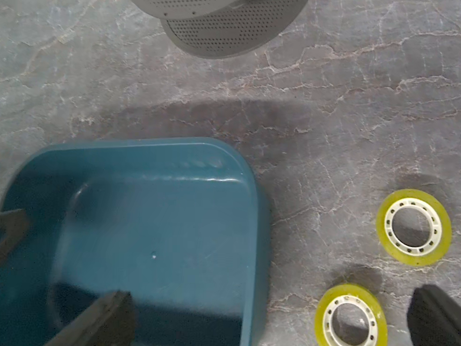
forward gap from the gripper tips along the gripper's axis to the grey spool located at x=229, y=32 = 28 cm
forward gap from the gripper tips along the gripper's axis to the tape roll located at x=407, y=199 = 12 cm
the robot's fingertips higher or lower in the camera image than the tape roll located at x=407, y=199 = lower
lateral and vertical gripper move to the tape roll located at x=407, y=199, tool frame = 10 cm right and 5 cm down
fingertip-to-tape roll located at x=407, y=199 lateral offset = 10 cm right
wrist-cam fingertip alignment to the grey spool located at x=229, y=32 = 5 cm left and 3 cm up
